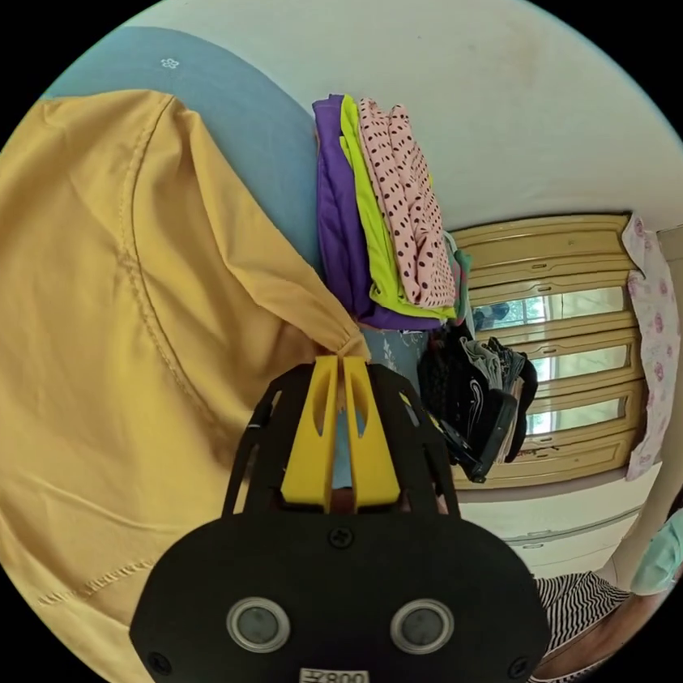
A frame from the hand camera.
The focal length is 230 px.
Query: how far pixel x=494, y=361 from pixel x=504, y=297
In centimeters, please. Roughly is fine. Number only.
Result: 72
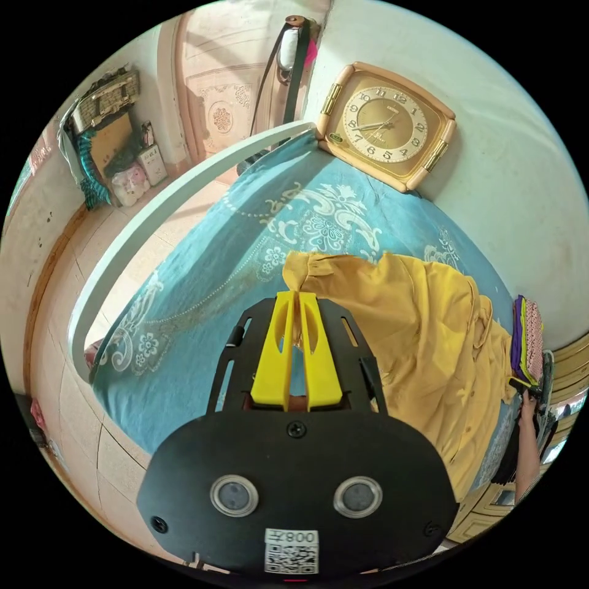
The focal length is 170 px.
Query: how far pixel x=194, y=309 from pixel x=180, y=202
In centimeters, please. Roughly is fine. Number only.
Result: 17
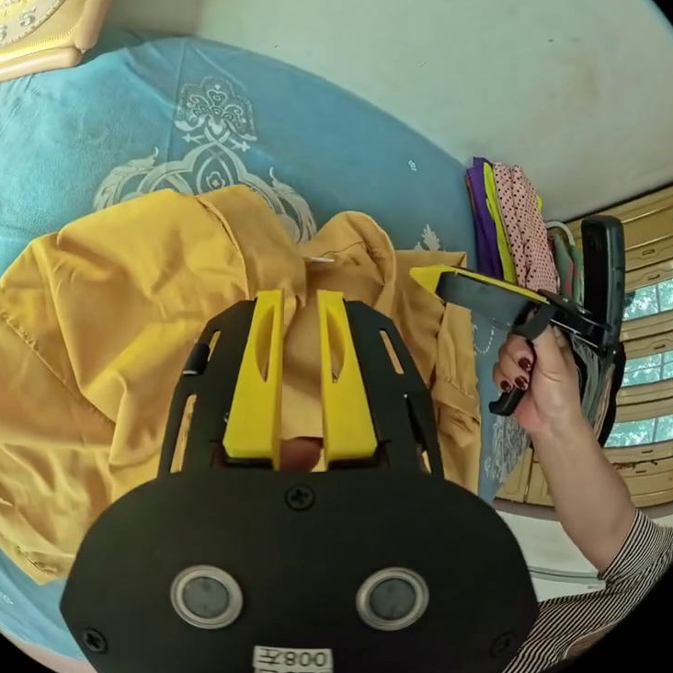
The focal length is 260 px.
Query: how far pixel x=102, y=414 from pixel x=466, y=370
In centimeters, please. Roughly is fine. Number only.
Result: 48
